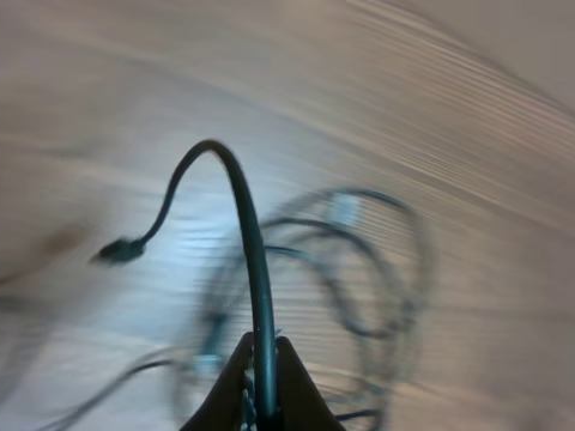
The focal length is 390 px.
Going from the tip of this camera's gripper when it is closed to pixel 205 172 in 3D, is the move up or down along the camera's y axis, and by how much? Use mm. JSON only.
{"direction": "up", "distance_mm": 69}

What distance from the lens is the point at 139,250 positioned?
0.292 meters

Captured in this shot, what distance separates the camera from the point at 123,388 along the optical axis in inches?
11.26

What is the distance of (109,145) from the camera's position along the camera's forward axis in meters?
0.283

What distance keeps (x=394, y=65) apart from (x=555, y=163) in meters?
0.274

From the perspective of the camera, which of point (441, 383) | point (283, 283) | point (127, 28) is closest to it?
point (127, 28)

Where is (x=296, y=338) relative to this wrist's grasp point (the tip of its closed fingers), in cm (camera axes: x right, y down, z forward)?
(1.3, 7.6, 25.4)

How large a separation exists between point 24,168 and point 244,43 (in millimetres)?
198

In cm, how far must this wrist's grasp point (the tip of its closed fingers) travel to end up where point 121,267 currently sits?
22.5

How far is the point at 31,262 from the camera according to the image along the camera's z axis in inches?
10.28

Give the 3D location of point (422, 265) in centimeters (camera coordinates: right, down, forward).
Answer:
(14.1, 5.2, 41.3)

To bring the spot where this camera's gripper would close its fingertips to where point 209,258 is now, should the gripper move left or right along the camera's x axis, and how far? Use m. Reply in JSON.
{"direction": "left", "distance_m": 0.059}

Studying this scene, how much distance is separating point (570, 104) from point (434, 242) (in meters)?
0.280

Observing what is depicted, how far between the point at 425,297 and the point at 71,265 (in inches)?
13.27

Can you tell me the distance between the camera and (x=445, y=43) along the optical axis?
0.431 m

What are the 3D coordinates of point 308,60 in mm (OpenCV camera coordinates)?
(19, -142, 357)

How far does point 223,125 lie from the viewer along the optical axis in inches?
12.66

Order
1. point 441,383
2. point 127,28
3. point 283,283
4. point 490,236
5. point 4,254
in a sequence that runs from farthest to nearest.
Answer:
point 490,236 > point 441,383 > point 283,283 > point 127,28 > point 4,254

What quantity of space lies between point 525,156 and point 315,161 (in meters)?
0.295

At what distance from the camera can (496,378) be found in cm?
46.1

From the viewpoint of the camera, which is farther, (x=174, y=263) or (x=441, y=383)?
(x=441, y=383)

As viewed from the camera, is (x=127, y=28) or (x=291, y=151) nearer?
(x=127, y=28)

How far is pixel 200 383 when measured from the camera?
0.311 meters

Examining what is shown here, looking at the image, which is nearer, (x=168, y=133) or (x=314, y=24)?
(x=168, y=133)

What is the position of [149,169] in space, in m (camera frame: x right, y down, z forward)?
(-0.107, -0.035, 0.295)

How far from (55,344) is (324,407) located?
274 mm

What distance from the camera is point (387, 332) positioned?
39.3 centimetres
